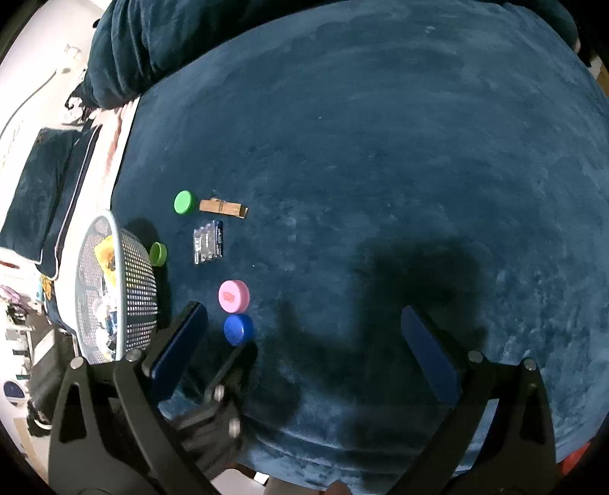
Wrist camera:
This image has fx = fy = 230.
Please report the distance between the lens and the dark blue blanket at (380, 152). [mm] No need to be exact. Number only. 183
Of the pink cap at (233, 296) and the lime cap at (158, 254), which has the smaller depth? pink cap
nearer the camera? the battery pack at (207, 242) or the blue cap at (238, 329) blue cap
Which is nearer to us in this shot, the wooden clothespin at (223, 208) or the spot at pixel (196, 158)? wooden clothespin at (223, 208)
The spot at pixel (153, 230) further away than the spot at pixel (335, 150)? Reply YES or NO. YES
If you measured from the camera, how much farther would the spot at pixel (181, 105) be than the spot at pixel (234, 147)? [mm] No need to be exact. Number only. 96
